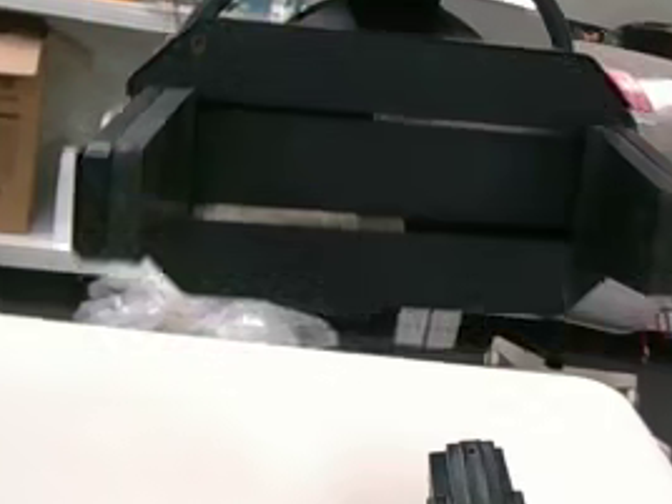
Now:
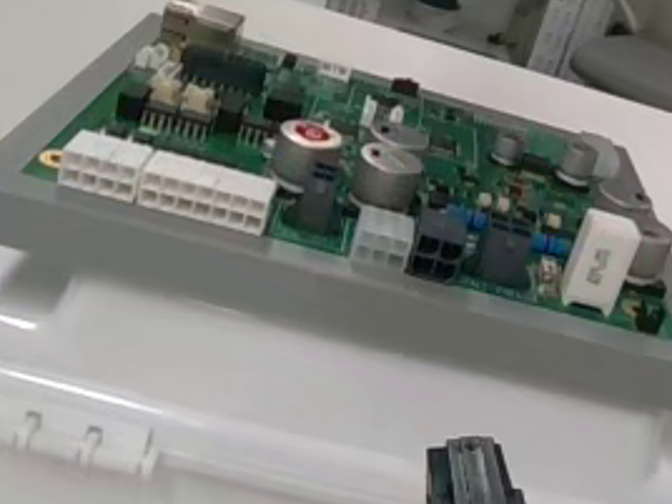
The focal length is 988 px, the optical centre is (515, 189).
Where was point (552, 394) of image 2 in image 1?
out of view
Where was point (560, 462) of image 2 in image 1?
out of view
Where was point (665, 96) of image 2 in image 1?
hidden
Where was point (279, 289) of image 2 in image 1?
out of view
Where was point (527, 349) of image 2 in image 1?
out of view
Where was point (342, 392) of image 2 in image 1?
out of view
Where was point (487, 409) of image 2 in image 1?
out of view
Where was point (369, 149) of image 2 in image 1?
out of view
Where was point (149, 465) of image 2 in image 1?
out of view
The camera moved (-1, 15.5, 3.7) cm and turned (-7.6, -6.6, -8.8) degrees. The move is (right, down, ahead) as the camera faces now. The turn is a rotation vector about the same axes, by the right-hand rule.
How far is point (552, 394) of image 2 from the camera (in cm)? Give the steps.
Same point in image 1: out of view, so can't triangulate
Estimated depth ≈ 25.6 cm
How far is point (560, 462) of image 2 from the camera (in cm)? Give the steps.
Same point in image 1: out of view, so can't triangulate
Estimated depth ≈ 26.1 cm
